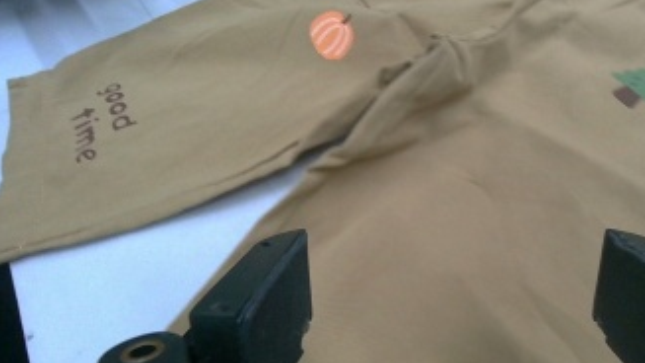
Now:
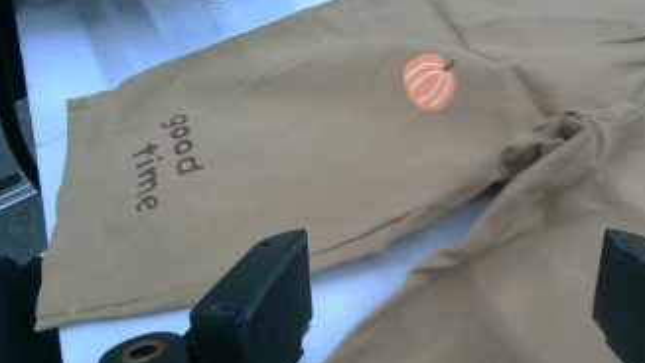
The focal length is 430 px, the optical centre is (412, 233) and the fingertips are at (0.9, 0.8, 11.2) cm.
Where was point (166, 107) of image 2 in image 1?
[101, 79]
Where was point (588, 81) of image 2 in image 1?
[463, 21]
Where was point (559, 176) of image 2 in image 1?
[424, 85]
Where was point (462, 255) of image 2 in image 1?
[348, 154]
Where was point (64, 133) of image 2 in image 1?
[6, 107]
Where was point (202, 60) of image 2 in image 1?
[131, 38]
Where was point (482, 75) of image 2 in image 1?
[374, 24]
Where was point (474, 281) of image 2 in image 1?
[367, 181]
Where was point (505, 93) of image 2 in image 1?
[395, 37]
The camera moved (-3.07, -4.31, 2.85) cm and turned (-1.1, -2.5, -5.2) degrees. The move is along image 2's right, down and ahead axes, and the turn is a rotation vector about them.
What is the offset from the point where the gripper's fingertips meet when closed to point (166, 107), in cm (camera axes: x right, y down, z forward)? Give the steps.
Same point in image 1: (101, 79)
Lens distortion: small
Corrected for the turn = (101, 79) rotated by (1.1, 2.5, 5.2) degrees = (142, 48)
Disparity in y = 48 − 107 = -59 px
Pixels from centre = 48 − 233 = -185 px
Depth = (focal length × move down − pixels from centre × move ahead) / disparity = (430 × (-4.31) − (-185) × 2.85) / (-59) = (-1853.3 − (-527.25)) / (-59) = -1326.05 / (-59) = 22.5 cm
Right of the camera ≈ -13.1 cm
Down from the camera ≈ -6.6 cm
Offset = (right, down, depth) − fingertips = (-13.1, -6.6, 22.5) − (0.9, 0.8, 11.2) = (-14.0, -7.4, 11.3) cm
Between the fingers? no
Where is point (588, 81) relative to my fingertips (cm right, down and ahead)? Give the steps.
Same point in image 1: (463, 21)
Lens distortion: small
Corrected for the turn = (463, 21) rotated by (1.1, 2.5, 5.2) degrees = (502, 16)
Disparity in x = 502 − 588 = -86 px
Pixels from centre = 502 − 412 = 90 px
Depth = (focal length × move right − pixels from centre × move ahead) / disparity = (430 × (-3.07) − 90 × 2.85) / (-86) = (-1320.1 − 256.5) / (-86) = -1576.6 / (-86) = 18.3 cm
Right of the camera = (x − centre x) × depth / focal length = (588 − 412) × 18.3 / 430 = 7.5 cm
Down from the camera = (y − centre y) × depth / focal length = (81 − 233) × 18.3 / 430 = -6.5 cm
Offset = (right, down, depth) − fingertips = (7.5, -6.5, 18.3) − (0.9, 0.8, 11.2) = (6.6, -7.3, 7.1) cm
Between the fingers? no
